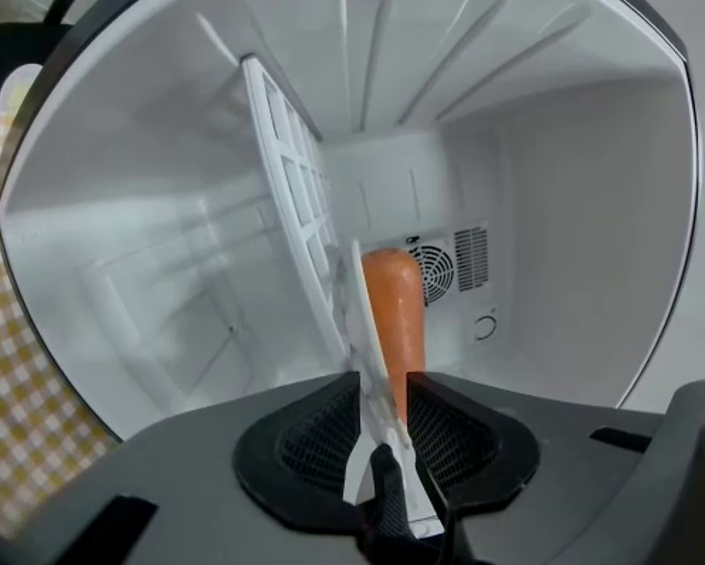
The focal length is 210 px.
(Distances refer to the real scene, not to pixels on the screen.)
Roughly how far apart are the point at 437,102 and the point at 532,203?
159 mm

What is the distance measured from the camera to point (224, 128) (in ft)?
0.323

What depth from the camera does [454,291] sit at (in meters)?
0.273

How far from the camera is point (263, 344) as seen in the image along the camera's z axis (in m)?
0.302

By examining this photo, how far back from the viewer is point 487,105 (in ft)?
0.419

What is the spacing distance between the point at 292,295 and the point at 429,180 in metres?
0.218

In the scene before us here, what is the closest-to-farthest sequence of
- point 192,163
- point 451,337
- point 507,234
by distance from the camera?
point 192,163 < point 507,234 < point 451,337

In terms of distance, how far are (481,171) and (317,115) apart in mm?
201

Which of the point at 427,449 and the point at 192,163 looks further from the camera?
the point at 192,163

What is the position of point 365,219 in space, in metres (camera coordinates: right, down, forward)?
(0.014, -0.072, 0.237)

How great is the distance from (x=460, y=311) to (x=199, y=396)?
0.333m

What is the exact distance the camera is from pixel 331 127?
146mm

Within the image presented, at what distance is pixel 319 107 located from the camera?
10.7cm

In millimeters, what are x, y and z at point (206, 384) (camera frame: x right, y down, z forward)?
(-151, 104, 193)

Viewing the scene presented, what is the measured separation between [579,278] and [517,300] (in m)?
0.122

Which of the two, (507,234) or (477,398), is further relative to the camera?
(507,234)

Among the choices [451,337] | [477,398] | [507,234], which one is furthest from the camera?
[451,337]

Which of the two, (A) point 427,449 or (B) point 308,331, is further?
(B) point 308,331

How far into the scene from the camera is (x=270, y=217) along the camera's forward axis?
0.235 meters

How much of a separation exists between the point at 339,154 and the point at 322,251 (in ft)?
0.476

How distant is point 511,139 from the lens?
0.172 metres

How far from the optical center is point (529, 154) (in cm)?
15.7

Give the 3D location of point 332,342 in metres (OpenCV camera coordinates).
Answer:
(-0.011, 0.032, 0.112)
